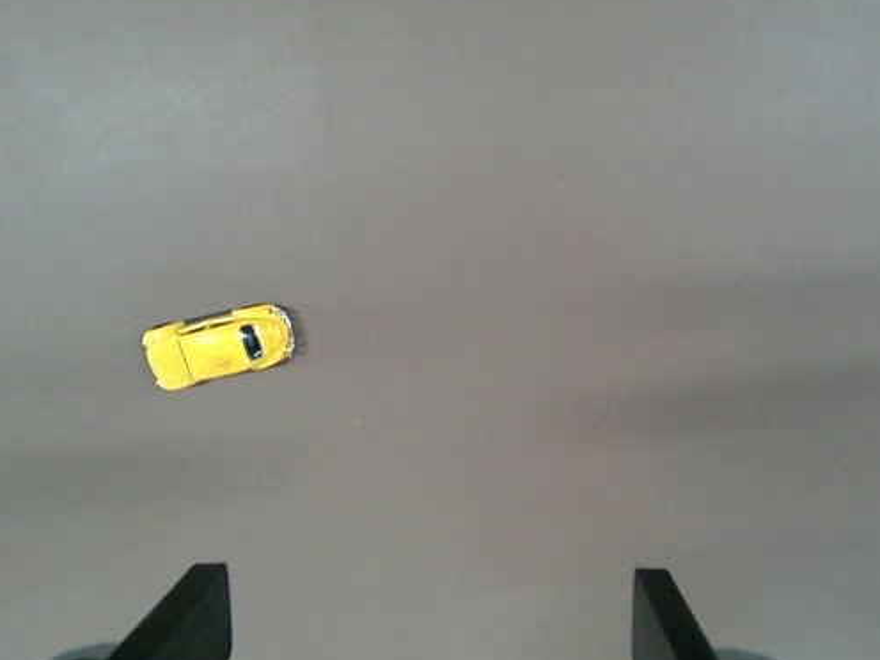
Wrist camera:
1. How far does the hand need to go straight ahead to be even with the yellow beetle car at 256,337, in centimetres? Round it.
33 centimetres
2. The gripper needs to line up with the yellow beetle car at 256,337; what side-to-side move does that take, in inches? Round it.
6 inches left
